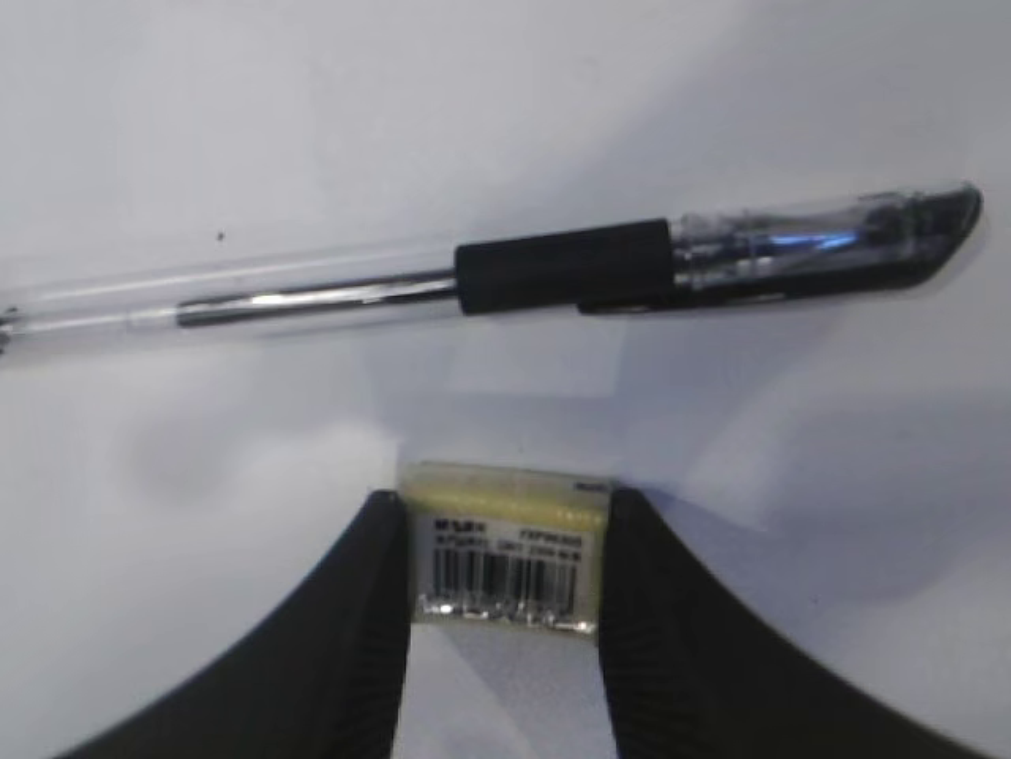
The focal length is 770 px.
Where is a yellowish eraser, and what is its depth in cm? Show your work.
Location: (507, 541)
Edges: (494, 622), (507, 469)
Span in the image = √((507 - 494)² + (622 - 469)²) = 154 px
Real span ≈ 2.2 cm
Depth = focal length · real span / span in the image = 770 · 2.2 / 154 = 11.0 cm
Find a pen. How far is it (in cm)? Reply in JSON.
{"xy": [882, 241], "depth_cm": 9.8}
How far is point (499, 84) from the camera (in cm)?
10.5
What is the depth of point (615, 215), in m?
0.107
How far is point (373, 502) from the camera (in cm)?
11.2
